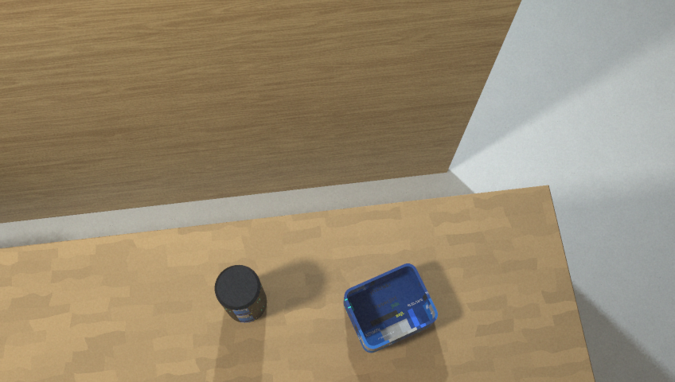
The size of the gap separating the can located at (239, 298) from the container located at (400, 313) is 12.1cm.
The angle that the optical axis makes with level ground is 71 deg.
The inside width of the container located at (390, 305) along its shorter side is 9.0cm.
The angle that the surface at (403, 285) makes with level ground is 0 deg.
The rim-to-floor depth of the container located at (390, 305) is 4.6cm.
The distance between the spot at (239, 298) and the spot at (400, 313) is 26.8cm.
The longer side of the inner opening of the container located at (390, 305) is 11.3cm.
